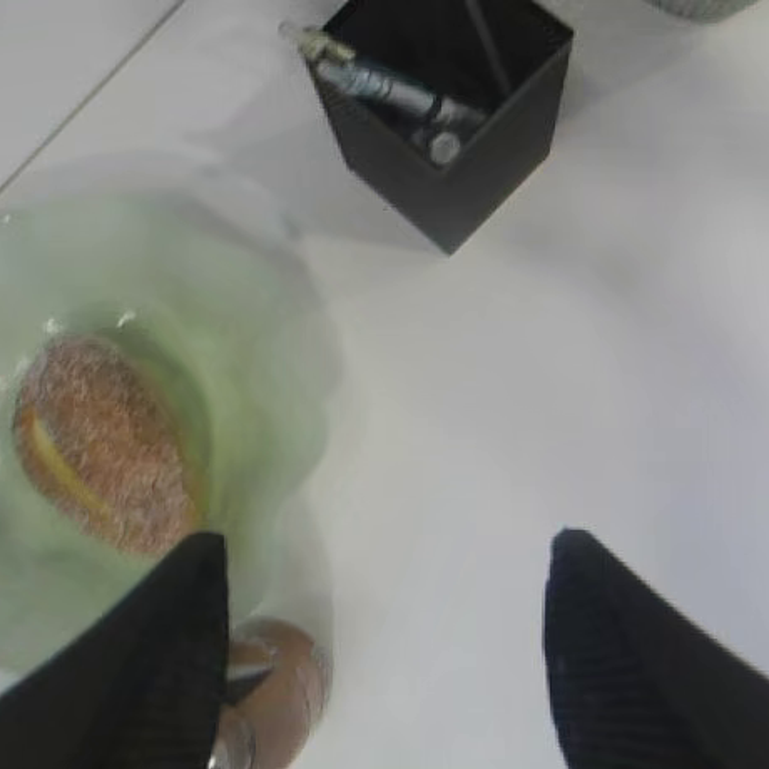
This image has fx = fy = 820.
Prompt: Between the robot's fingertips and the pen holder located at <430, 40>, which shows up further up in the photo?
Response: the pen holder located at <430, 40>

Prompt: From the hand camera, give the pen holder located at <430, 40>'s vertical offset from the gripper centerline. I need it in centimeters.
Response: up by 7.9

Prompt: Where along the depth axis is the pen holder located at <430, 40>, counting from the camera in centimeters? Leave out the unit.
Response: 35.9

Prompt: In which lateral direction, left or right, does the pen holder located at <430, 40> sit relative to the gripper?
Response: right

